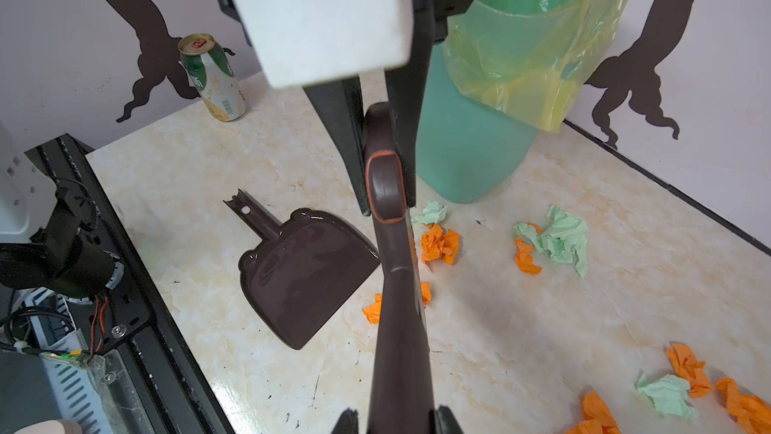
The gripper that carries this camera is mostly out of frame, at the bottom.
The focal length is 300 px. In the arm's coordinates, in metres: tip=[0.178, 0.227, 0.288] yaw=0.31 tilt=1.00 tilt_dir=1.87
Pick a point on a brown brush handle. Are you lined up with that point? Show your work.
Brown brush handle: pixel (399, 323)
Going straight down, the gripper lands at: (391, 423)
Error right in the image ≈ 0.003 m
Error up in the image ≈ 0.032 m
Image right, in the arm's axes = (cos(yaw), sin(yaw)) = (cos(0.31), sin(0.31)) = (0.952, 0.305)
Image up, in the arm's axes = (-sin(yaw), cos(yaw)) = (-0.305, 0.952)
Move = error right × image right + error up × image up = 0.003 × (0.952, 0.305) + 0.032 × (-0.305, 0.952) = (-0.007, 0.031) m
Target = tip + move = (0.178, 0.227) + (-0.007, 0.031) = (0.171, 0.258) m
Length of the move = √((-0.007)² + 0.031²) = 0.032 m
Lined up (within 0.02 m)? 0.032 ≥ 0.02, so no
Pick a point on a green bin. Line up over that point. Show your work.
Green bin: pixel (470, 138)
Going straight down, the gripper lands at: (391, 423)
Error right in the image ≈ 0.101 m
Error up in the image ≈ 0.298 m
Image right, in the arm's axes = (cos(yaw), sin(yaw)) = (cos(0.31), sin(0.31)) = (0.952, 0.305)
Image up, in the arm's axes = (-sin(yaw), cos(yaw)) = (-0.305, 0.952)
Move = error right × image right + error up × image up = 0.101 × (0.952, 0.305) + 0.298 × (-0.305, 0.952) = (0.005, 0.315) m
Target = tip + move = (0.178, 0.227) + (0.005, 0.315) = (0.183, 0.542) m
Length of the move = √(0.005² + 0.315²) = 0.315 m
Lined up to begin with (within 0.02 m)? 0.315 ≥ 0.02, so no
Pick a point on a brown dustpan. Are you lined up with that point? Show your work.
Brown dustpan: pixel (299, 276)
Going straight down, the gripper lands at: (391, 423)
Error right in the image ≈ -0.123 m
Error up in the image ≈ 0.179 m
Image right, in the arm's axes = (cos(yaw), sin(yaw)) = (cos(0.31), sin(0.31)) = (0.952, 0.305)
Image up, in the arm's axes = (-sin(yaw), cos(yaw)) = (-0.305, 0.952)
Move = error right × image right + error up × image up = -0.123 × (0.952, 0.305) + 0.179 × (-0.305, 0.952) = (-0.172, 0.133) m
Target = tip + move = (0.178, 0.227) + (-0.172, 0.133) = (0.006, 0.360) m
Length of the move = √((-0.172)² + 0.133²) = 0.217 m
Lined up (within 0.02 m)? 0.217 ≥ 0.02, so no
